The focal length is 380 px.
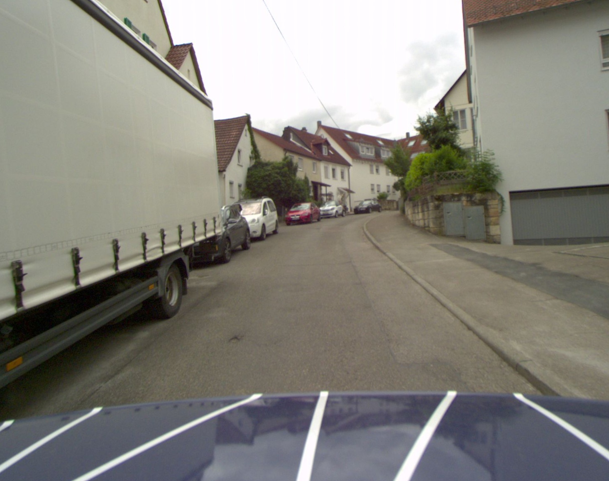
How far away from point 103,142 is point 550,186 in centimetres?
1382

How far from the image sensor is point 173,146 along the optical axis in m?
5.39

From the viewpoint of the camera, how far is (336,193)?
42869mm

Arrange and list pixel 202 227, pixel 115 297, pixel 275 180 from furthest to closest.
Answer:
1. pixel 275 180
2. pixel 202 227
3. pixel 115 297

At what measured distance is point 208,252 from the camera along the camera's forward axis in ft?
24.7

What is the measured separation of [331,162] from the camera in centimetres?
4161

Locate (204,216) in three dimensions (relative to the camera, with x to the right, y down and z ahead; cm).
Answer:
(-172, -44, 664)

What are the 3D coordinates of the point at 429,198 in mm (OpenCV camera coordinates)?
(4916, -1691, 14542)

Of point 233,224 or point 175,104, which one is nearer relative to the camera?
point 175,104

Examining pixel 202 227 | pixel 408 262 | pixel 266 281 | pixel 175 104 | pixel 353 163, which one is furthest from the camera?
pixel 353 163

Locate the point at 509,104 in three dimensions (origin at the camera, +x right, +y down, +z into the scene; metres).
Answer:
(7.45, -4.91, 12.91)

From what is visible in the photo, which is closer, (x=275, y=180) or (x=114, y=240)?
(x=114, y=240)

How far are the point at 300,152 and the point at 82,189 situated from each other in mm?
33805

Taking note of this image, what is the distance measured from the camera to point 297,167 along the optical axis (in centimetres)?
2990

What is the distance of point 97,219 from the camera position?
354 cm

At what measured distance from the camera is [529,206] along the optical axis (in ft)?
43.0

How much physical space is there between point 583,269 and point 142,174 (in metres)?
7.33

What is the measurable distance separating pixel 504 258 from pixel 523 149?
239 inches

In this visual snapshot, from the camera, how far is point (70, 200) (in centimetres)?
316

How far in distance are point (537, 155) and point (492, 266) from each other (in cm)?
725

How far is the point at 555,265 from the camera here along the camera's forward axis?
7.29 metres

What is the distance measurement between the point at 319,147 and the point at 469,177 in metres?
30.4

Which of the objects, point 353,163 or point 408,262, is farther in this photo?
point 353,163
